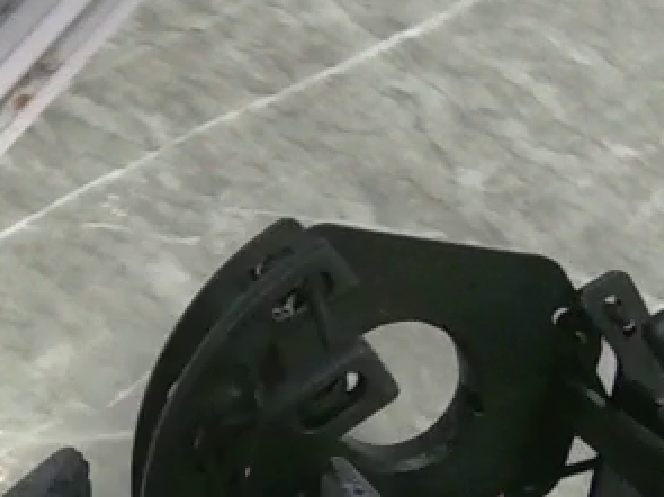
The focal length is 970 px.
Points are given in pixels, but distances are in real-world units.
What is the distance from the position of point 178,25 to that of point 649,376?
30.0 cm

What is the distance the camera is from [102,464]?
0.356 m

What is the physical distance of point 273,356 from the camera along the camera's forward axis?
145 millimetres

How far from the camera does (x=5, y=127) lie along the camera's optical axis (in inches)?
14.96

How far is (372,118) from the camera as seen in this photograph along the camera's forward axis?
0.428m

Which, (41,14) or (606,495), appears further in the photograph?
(41,14)

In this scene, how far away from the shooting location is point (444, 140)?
0.436 metres

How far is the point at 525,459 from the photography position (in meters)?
0.170

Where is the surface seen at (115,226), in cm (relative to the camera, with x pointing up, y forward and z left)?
(0.8, 38.1, 8.6)

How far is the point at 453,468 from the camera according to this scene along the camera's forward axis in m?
0.167

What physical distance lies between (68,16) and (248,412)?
0.990 feet

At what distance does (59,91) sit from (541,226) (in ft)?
0.699

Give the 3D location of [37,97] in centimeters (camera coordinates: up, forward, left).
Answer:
(6.0, 38.7, 11.8)

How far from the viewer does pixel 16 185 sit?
1.224ft

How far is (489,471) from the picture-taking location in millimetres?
169

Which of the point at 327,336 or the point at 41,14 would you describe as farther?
the point at 41,14

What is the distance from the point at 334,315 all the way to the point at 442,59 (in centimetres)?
31.2

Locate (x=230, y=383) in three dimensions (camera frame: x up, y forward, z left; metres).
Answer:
(-0.020, 0.144, 0.015)

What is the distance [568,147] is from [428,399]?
137 mm

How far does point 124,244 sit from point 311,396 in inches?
9.76
